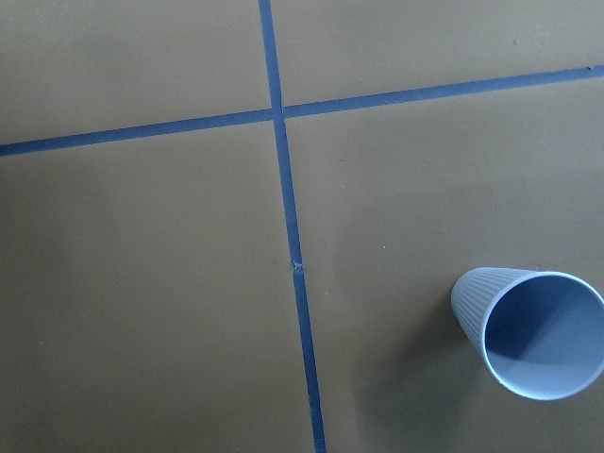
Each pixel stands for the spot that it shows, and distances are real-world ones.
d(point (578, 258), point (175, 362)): 35.8 centimetres
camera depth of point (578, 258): 37.1 centimetres
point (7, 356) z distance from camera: 38.7 centimetres
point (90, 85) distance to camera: 37.8 centimetres
